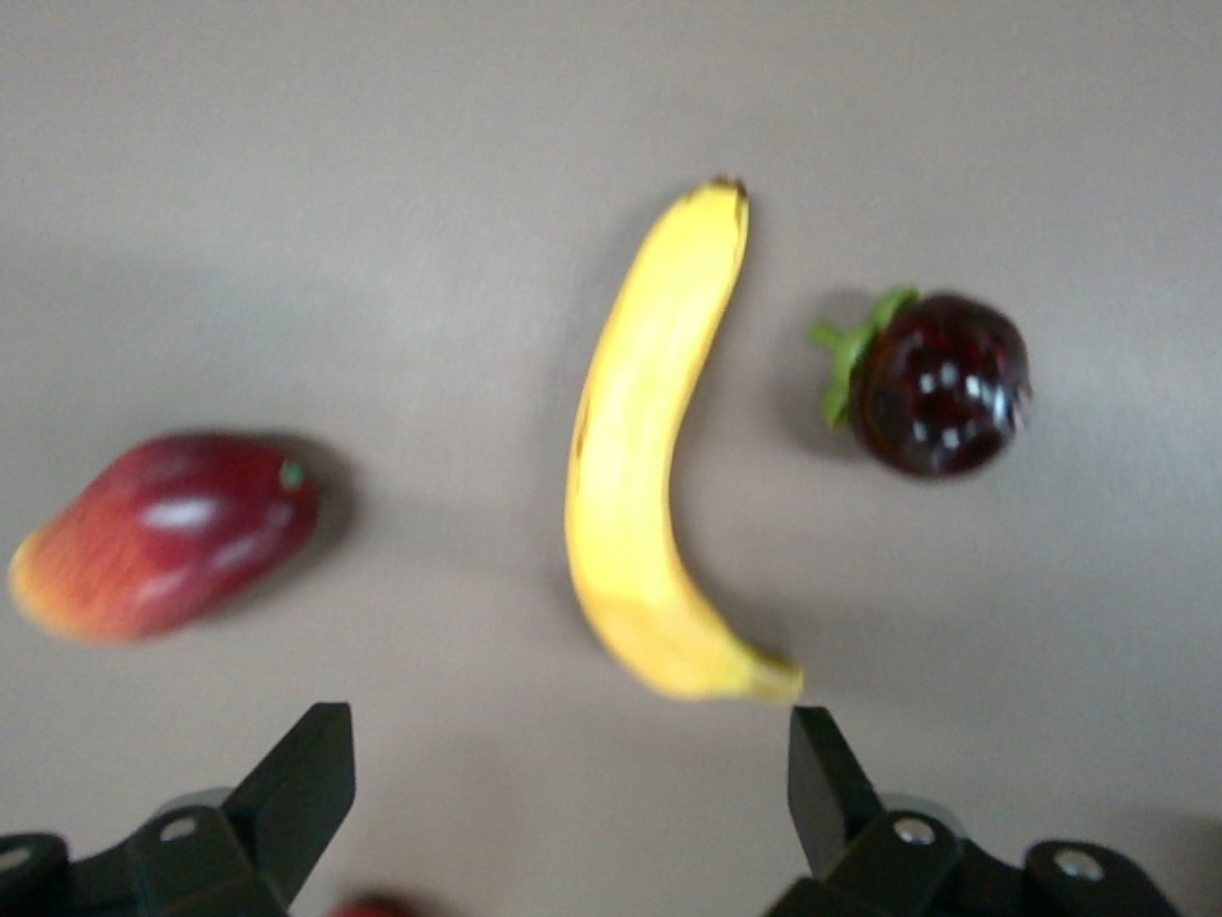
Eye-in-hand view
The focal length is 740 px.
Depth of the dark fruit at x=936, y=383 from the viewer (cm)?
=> 22.8 cm
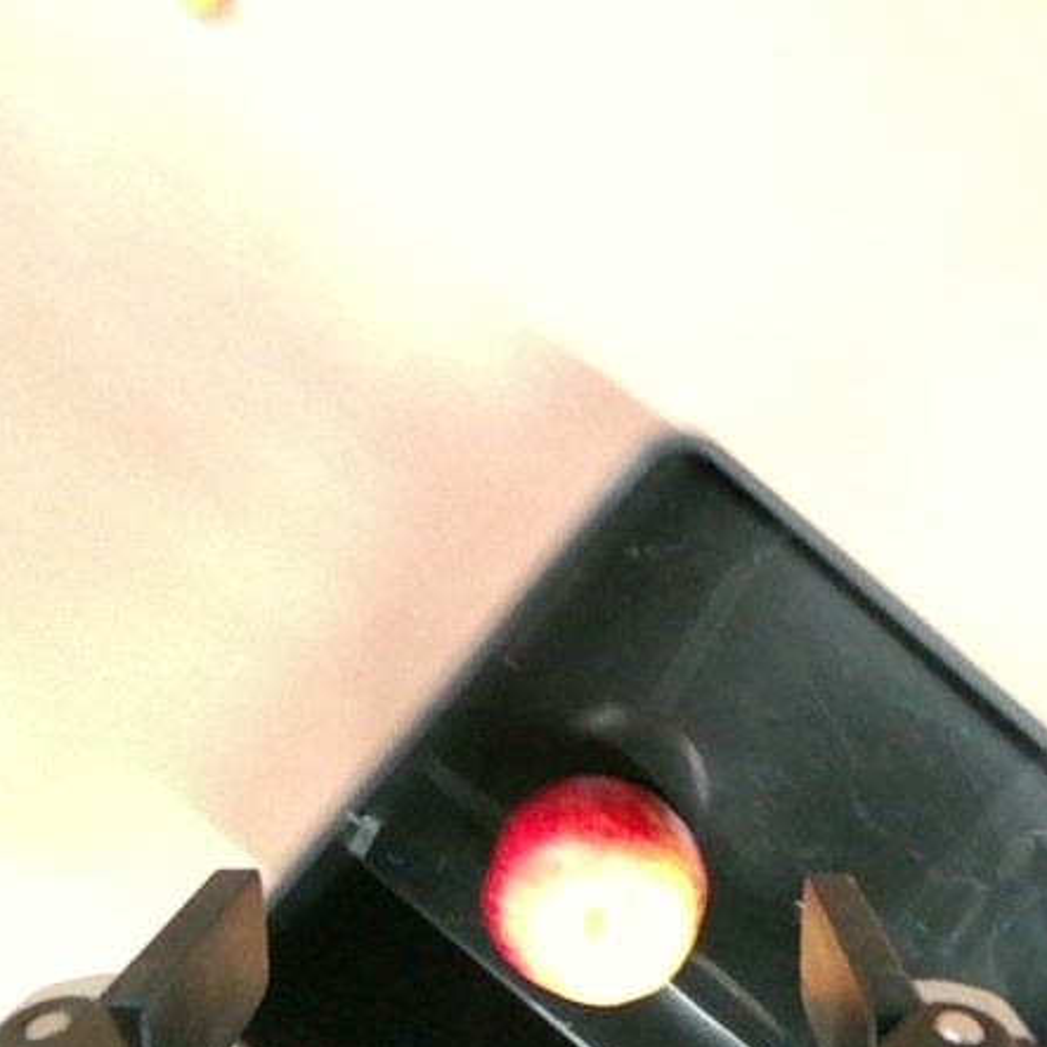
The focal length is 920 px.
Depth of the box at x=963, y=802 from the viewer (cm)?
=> 33.4 cm
